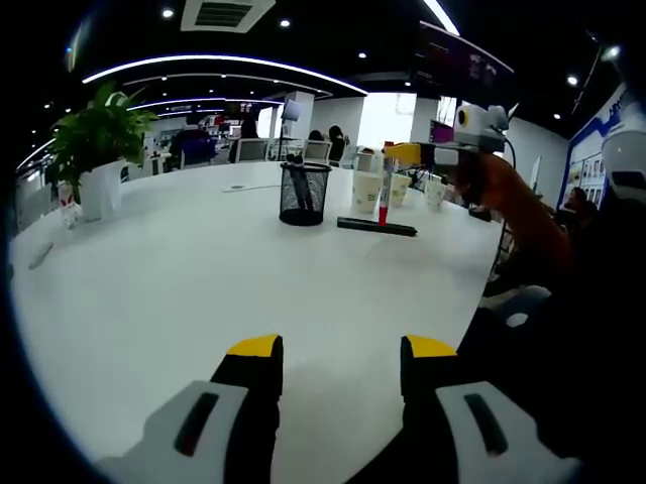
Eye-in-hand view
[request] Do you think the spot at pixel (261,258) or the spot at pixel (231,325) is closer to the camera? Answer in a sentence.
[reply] In this photo, of the spot at pixel (261,258) and the spot at pixel (231,325), the one closer to the camera is the spot at pixel (231,325).
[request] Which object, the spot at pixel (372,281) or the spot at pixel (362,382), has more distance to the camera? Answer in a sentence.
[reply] Seen from the camera, of the spot at pixel (372,281) and the spot at pixel (362,382) the further one is the spot at pixel (372,281).
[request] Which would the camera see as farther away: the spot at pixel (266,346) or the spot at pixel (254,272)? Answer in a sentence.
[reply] Comparing the spot at pixel (254,272) and the spot at pixel (266,346), the more distant object is the spot at pixel (254,272).
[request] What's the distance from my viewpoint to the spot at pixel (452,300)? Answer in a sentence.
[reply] The camera is separated from the spot at pixel (452,300) by 0.224 metres.
